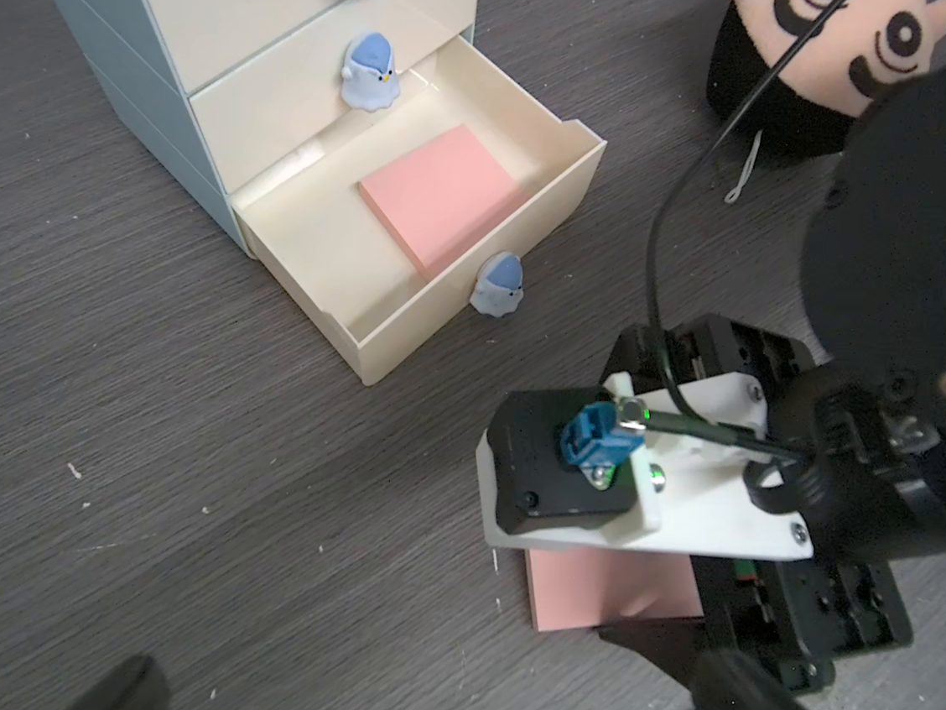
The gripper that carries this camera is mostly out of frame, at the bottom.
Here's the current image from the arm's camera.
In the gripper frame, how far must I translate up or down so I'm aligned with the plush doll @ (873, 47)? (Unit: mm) In the eye-in-hand camera, the up/down gap between the gripper's aim and the plush doll @ (873, 47) is 96 millimeters up.
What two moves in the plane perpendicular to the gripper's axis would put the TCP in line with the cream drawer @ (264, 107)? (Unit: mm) Relative to where the gripper currently aims, the cream drawer @ (264, 107) lies 67 millimeters left and 73 millimeters up.
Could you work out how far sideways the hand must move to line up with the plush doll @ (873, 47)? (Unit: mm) The TCP must translate sideways to align with the plush doll @ (873, 47), by 235 millimeters right.
